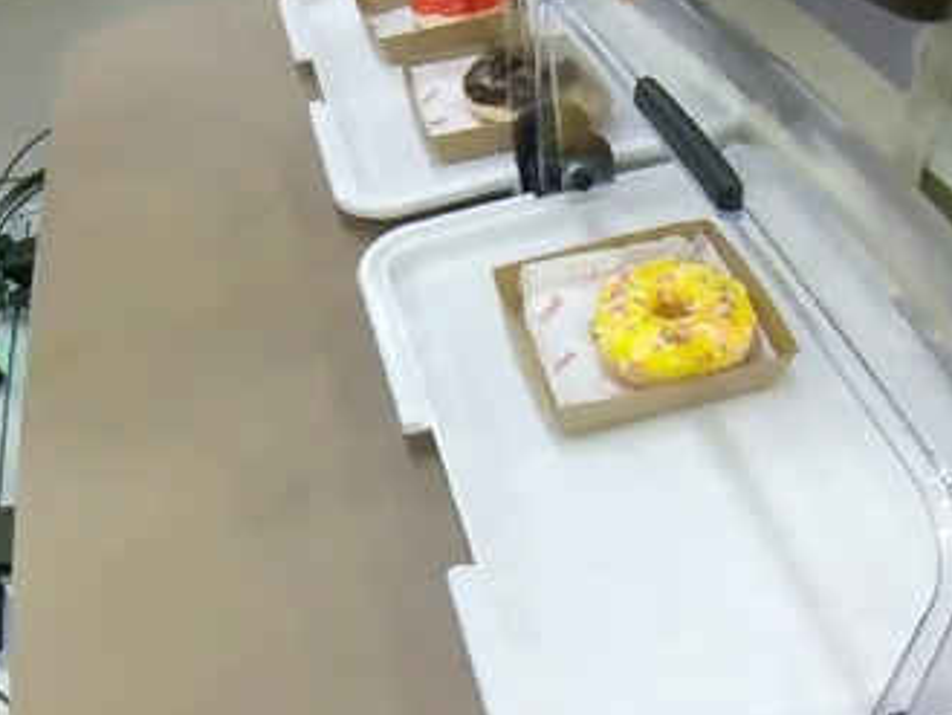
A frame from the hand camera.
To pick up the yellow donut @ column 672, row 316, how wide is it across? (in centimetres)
Just about 9.2 cm.
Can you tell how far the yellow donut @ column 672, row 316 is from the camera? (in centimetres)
58.1 cm or so.
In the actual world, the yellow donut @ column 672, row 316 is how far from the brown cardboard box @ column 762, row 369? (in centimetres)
6.0 cm
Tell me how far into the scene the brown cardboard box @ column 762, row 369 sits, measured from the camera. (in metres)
Roughly 0.557 m from the viewpoint.
